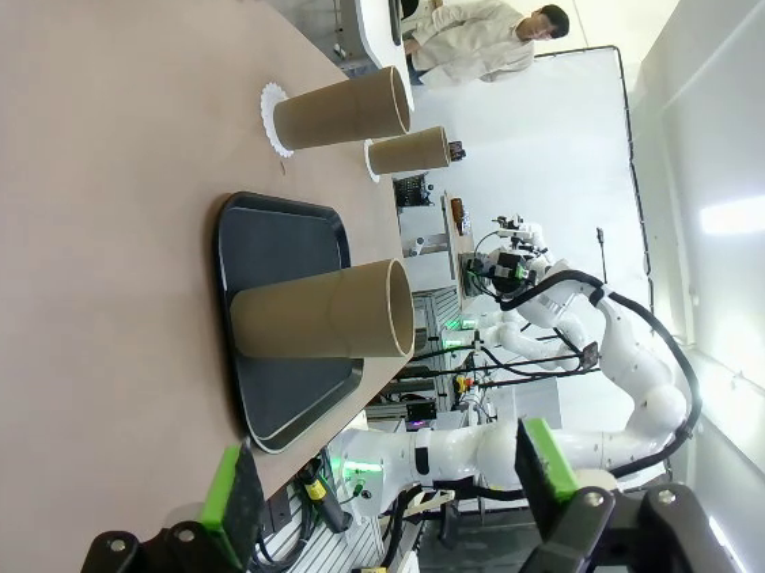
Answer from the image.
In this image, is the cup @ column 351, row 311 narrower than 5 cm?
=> No.
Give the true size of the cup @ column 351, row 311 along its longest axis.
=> About 16.8 cm, I think.
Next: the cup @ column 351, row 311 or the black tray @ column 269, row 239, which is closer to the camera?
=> The cup is the nearer one.
